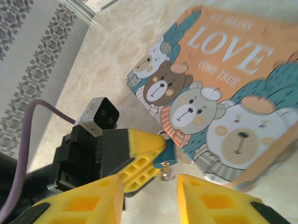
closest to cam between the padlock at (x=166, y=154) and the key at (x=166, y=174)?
Checking the padlock at (x=166, y=154) against the key at (x=166, y=174), the one with less depth is the padlock.

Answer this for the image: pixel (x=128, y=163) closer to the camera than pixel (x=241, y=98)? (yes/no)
No

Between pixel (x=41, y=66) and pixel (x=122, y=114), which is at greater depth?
Between pixel (x=41, y=66) and pixel (x=122, y=114), the greater distance from the camera belongs to pixel (x=41, y=66).

